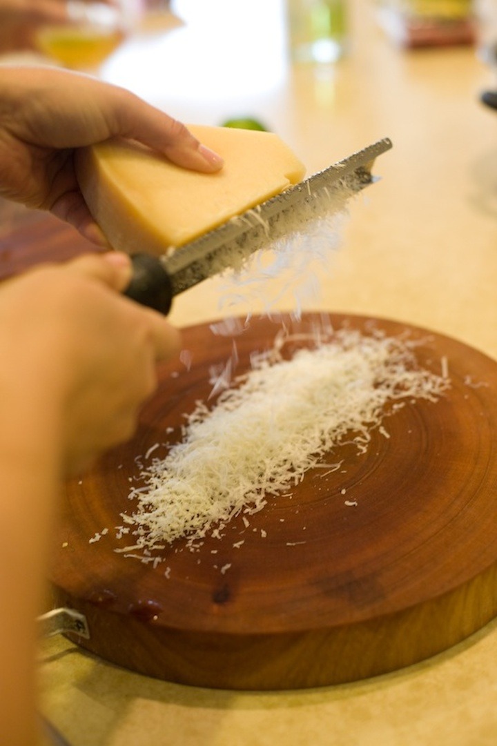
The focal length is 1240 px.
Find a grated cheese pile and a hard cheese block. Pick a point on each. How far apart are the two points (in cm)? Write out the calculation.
Grated cheese pile: at (275, 432), depth ≈ 66.5 cm
Hard cheese block: at (180, 192), depth ≈ 63.3 cm
Gap in the image plane ≈ 13.4 cm
Depth gap = 66.5 − 63.3 = 3.2 cm
Straight-line distance = √(gap in the image plane² + depth gap²) = √(13.4² + 3.2²) = 13.8 cm
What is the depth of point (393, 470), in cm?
63.5
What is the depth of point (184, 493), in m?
0.626
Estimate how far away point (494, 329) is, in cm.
81.7
